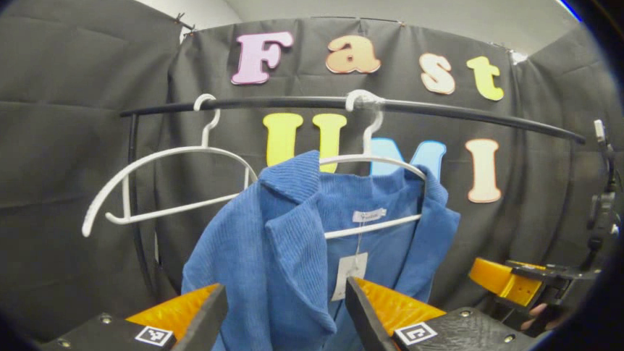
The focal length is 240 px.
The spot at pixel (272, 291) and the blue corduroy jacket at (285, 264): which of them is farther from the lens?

spot at pixel (272, 291)

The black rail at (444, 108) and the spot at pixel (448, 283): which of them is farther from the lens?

spot at pixel (448, 283)

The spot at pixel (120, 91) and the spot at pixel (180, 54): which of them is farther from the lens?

spot at pixel (180, 54)

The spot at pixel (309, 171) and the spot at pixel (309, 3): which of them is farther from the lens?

spot at pixel (309, 3)

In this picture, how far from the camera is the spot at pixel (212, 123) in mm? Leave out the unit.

356

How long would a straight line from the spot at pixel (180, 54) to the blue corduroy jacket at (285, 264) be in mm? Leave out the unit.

1262

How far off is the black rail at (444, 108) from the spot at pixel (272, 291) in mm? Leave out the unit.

336

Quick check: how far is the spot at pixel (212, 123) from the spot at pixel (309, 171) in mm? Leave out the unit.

227

